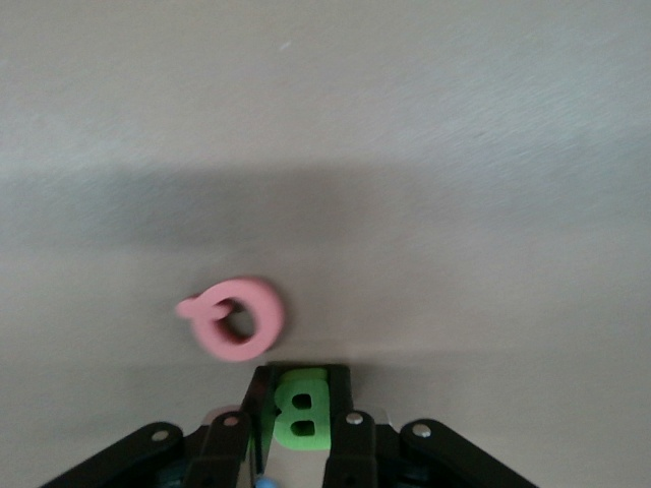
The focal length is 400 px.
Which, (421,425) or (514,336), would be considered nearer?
(421,425)

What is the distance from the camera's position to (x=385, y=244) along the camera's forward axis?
0.146 meters

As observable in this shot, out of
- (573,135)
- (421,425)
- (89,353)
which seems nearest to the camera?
(421,425)

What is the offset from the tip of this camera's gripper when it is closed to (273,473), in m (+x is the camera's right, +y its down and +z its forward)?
(-0.013, 0.037, 0.003)

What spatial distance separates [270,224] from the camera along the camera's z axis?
14.8cm

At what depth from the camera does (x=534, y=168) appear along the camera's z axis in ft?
0.453

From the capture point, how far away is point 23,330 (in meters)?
0.163

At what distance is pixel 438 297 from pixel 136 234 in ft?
0.390

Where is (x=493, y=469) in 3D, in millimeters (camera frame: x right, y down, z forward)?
(40, 53, 93)

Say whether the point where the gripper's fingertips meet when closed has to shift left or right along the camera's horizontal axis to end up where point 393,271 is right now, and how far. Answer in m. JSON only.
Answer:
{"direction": "right", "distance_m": 0.035}

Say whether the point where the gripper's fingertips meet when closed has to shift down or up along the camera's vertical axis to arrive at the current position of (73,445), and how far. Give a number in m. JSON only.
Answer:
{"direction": "down", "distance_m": 0.028}

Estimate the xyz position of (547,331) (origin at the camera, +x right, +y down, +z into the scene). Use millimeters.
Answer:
(83, 33, 147)

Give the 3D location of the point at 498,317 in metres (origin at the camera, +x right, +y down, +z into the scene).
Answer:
(0.065, 0.027, 0.148)

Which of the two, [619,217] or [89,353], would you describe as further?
[89,353]

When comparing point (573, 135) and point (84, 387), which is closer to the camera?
point (573, 135)

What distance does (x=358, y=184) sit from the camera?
14.3 cm

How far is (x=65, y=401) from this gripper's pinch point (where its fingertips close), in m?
0.102

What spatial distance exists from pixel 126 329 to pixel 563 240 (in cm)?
17.2

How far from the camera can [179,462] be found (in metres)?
0.106

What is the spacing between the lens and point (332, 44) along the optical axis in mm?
136

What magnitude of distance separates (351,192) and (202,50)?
0.241 ft

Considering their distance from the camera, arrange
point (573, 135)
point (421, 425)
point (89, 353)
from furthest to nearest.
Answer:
point (89, 353) → point (573, 135) → point (421, 425)

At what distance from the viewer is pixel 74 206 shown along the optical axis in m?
0.153

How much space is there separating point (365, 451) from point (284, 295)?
0.226 ft

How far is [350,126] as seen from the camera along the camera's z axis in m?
0.140

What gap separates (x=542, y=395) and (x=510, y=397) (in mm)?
12

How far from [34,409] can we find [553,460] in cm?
21.9
